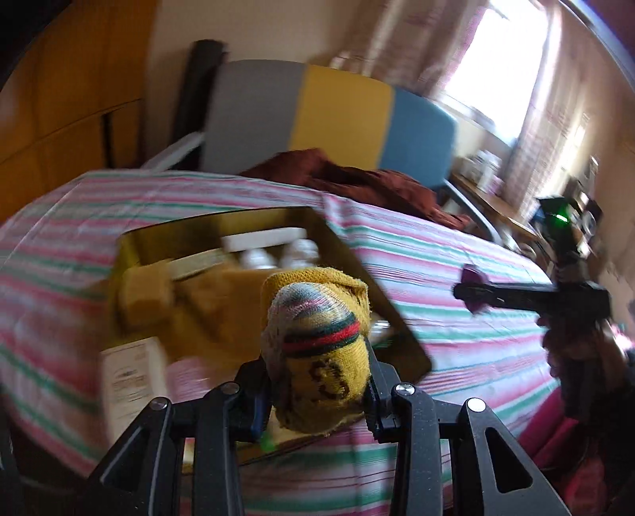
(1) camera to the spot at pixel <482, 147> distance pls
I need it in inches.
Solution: It's roughly 44.0 inches from the lens.
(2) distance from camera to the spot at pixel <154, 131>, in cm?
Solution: Roughly 94.1 centimetres from the viewpoint.
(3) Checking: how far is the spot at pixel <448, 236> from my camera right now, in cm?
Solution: Around 52.5 centimetres.
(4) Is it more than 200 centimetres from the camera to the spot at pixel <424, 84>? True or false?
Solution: False.
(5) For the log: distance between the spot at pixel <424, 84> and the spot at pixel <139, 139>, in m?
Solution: About 1.480 metres.
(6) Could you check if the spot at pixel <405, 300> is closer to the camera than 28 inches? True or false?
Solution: True.
